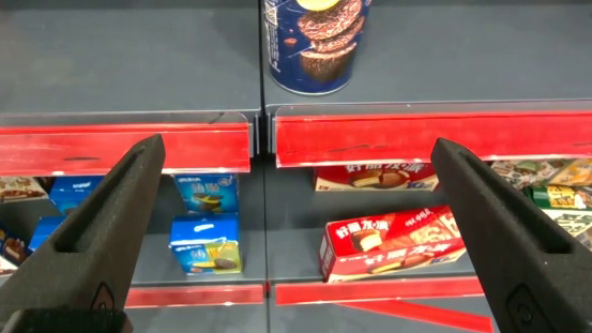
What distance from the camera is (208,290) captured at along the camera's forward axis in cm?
54.4

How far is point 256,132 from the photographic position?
264 millimetres

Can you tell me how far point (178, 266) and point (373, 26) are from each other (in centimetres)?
45.2

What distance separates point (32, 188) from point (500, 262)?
2.225 ft

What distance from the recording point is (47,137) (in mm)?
247

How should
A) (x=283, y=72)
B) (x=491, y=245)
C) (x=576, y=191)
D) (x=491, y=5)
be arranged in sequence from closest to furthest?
(x=491, y=245) → (x=283, y=72) → (x=491, y=5) → (x=576, y=191)

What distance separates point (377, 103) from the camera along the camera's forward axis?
0.264 metres

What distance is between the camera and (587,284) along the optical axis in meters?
0.071

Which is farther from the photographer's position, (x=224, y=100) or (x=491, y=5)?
(x=491, y=5)

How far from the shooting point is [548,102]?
0.274m

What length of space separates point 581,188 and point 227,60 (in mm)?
555

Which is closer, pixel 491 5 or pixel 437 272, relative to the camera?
pixel 491 5

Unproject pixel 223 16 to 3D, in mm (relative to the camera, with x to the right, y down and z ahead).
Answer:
(-66, -136, 309)

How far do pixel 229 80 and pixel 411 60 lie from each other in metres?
0.149

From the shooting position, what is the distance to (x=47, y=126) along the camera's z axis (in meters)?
0.248

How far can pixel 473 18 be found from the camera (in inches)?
12.84

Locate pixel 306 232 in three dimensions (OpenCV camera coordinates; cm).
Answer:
(1.7, 11.1, 59.9)
